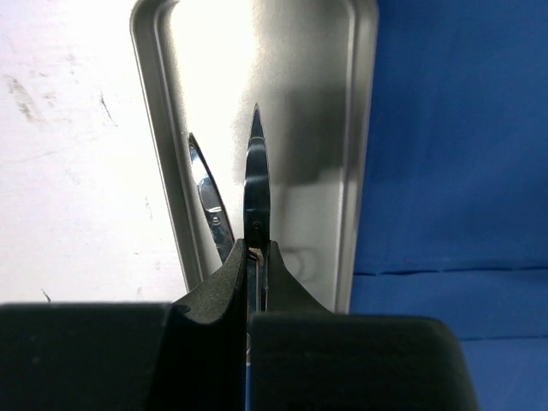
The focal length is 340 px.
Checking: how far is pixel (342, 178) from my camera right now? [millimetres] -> 180 millimetres.
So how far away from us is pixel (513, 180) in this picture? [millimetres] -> 181 millimetres.
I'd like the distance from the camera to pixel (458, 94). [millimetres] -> 158 millimetres.
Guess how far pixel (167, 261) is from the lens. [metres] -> 0.209 metres.
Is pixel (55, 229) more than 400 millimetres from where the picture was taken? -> No.
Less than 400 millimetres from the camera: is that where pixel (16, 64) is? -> Yes.
